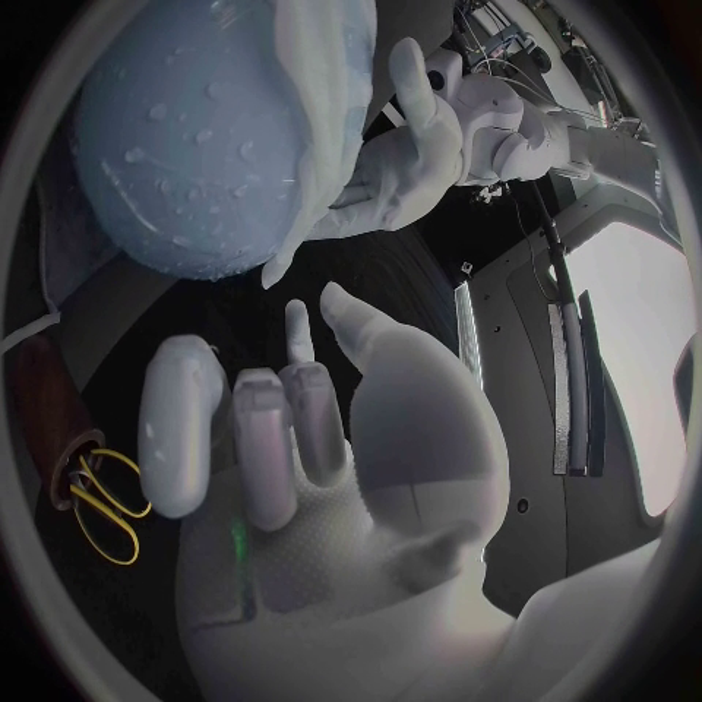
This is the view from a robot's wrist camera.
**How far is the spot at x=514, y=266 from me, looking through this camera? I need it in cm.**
Estimated at 189 centimeters.

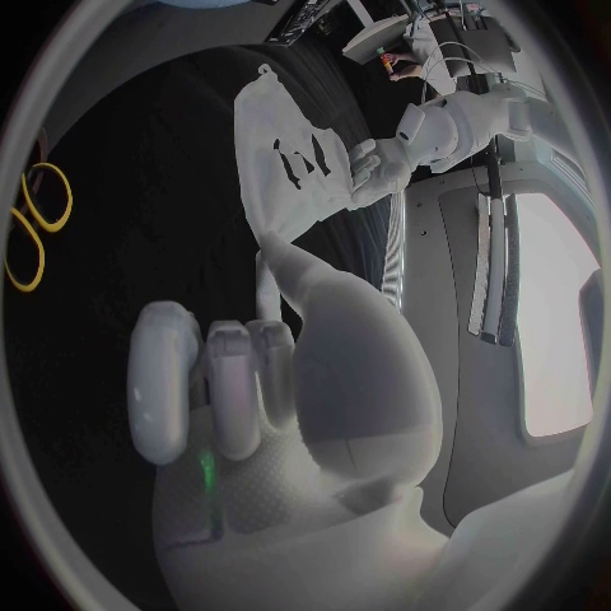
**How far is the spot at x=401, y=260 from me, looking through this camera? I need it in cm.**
Estimated at 175 centimeters.

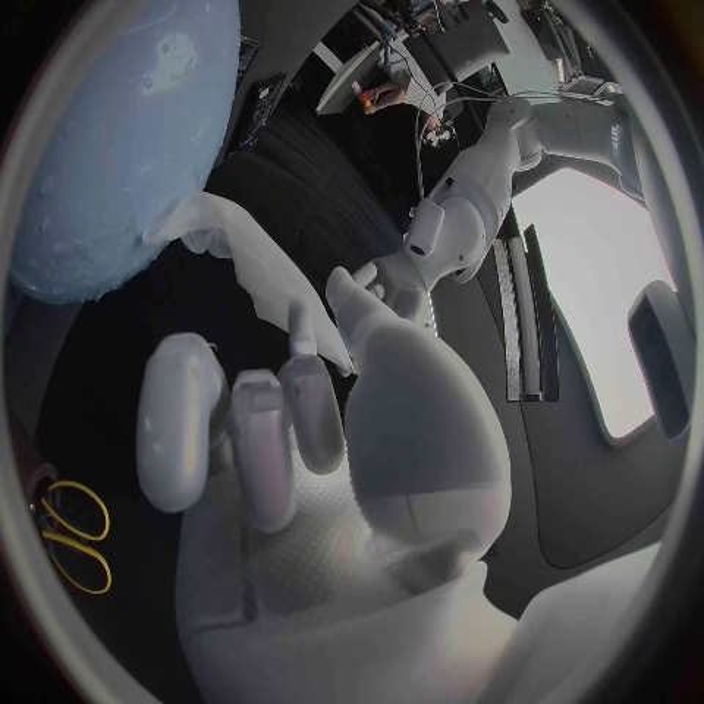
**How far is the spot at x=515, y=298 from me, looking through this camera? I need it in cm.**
Estimated at 40 centimeters.

